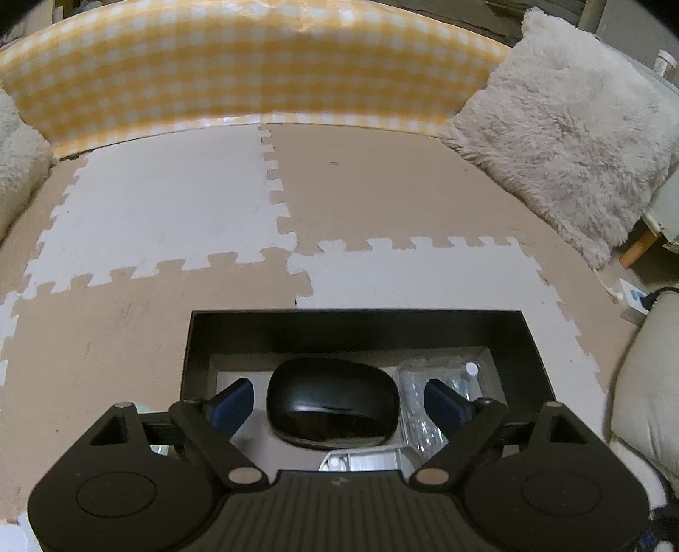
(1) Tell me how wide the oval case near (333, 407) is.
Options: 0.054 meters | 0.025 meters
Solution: 0.054 meters
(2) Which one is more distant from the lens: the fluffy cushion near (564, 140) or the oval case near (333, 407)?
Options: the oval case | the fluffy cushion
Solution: the fluffy cushion
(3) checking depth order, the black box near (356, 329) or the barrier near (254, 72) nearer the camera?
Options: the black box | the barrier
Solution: the black box
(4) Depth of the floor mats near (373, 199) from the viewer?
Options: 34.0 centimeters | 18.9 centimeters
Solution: 34.0 centimeters
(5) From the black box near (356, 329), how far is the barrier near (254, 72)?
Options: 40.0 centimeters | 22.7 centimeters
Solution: 40.0 centimeters
